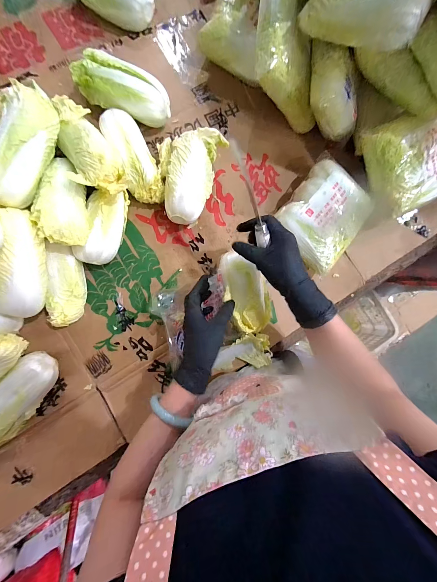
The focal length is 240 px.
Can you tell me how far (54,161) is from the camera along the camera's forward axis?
1.241ft

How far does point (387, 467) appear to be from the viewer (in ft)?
0.581

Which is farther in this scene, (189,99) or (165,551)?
(189,99)

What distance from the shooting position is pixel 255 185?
0.495 meters

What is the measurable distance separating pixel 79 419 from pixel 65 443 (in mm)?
44

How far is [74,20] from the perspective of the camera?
18.55 inches

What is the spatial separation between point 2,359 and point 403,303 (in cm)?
180.1

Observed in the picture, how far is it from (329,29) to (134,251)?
1.442 ft

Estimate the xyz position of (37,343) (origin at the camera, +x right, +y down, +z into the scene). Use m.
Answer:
(-0.317, 0.092, 0.424)

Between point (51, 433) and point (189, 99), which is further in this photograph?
point (189, 99)

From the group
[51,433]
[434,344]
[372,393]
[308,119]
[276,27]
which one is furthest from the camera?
[434,344]

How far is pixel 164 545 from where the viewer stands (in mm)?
175

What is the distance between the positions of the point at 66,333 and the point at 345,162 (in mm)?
642

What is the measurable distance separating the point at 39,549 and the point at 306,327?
3.257ft

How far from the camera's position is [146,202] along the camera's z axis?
44.3 centimetres

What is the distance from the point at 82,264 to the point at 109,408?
25.8 centimetres

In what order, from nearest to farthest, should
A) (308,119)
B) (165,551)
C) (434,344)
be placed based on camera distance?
(165,551)
(308,119)
(434,344)

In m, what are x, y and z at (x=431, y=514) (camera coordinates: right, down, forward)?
(0.133, 0.140, 0.151)

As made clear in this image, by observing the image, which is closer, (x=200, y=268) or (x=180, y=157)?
(x=180, y=157)

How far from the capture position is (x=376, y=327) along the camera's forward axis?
120.6 centimetres

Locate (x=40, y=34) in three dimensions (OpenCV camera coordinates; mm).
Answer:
(-340, -490, 463)

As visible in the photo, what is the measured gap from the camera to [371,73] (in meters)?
0.400

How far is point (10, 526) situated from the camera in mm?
403
